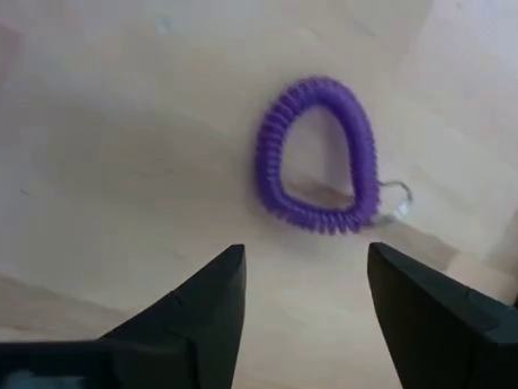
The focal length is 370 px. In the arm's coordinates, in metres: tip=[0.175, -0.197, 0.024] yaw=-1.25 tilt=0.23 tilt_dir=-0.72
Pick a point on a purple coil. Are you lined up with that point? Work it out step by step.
Purple coil: at (312, 91)
Going straight down, the gripper lands at: (291, 230)
Gap right in the picture ≈ 0.007 m
Gap up in the picture ≈ 0.050 m
Picture right, in the arm's axes = (cos(yaw), sin(yaw)) = (cos(-1.25), sin(-1.25)) = (0.315, -0.949)
Picture up, in the arm's axes = (-sin(yaw), cos(yaw)) = (0.949, 0.315)
Move = gap right × picture right + gap up × picture up = 0.007 × (0.315, -0.949) + 0.050 × (0.949, 0.315) = (0.050, 0.009) m
Goal = tip + move = (0.175, -0.197) + (0.050, 0.009) = (0.225, -0.188) m
Length of the move = √(0.050² + 0.009²) = 0.051 m
Lined up (within 0.02 m)? 0.051 ≥ 0.02, so no
